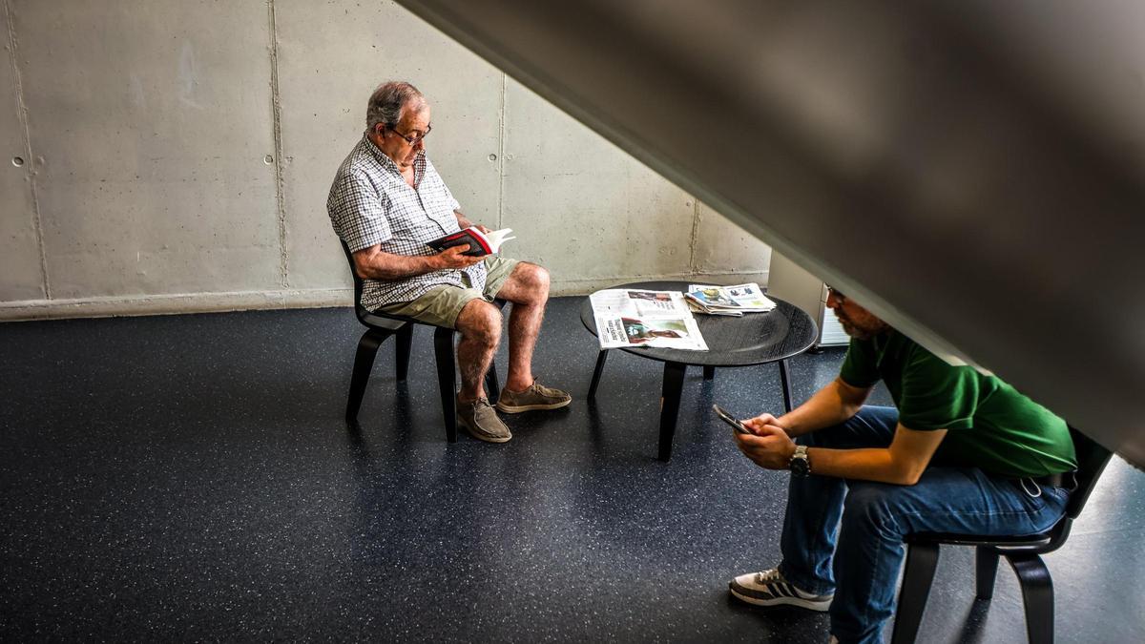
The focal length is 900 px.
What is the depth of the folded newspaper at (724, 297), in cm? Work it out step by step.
Edges: (686, 301), (771, 299)
Actual span ≈ 34.3 cm
Apparent span = sqrt((771 - 686)^2 + (301 - 299)^2) = 85 px
Distance = focal length * actual span / apparent span = 900 * 34.3 / 85 = 363.2 cm
